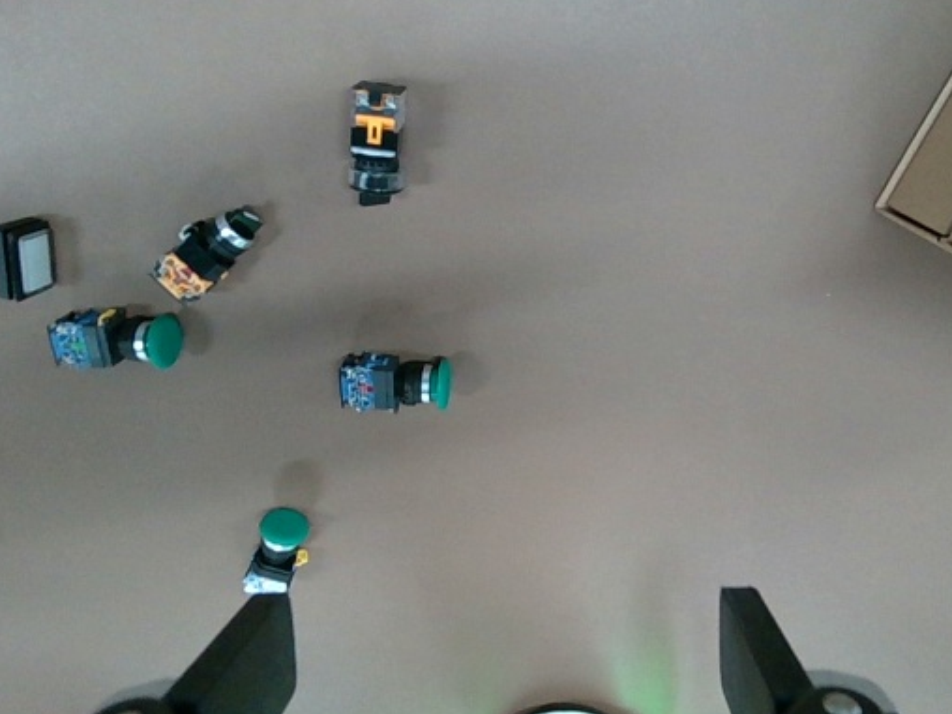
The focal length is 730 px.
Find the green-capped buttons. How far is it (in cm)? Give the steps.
Location: (396, 383)
Edges: (338, 382), (452, 382)
Span in pixels = 452 − 338 = 114 px
True span ≈ 8.2 cm
Distance = focal length × true span / span in pixels = 730 × 8.2 / 114 = 52.5 cm
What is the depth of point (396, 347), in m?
0.545
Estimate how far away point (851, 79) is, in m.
0.480
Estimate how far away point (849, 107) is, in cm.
48.7
